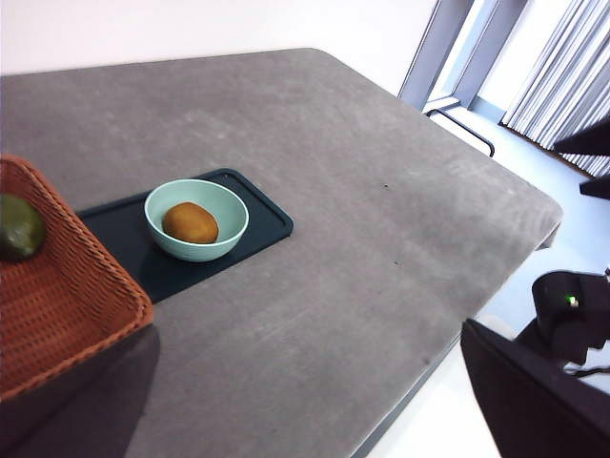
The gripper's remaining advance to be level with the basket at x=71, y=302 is 28 centimeters.
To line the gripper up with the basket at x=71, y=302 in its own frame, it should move 24 centimeters to the left and 15 centimeters down.
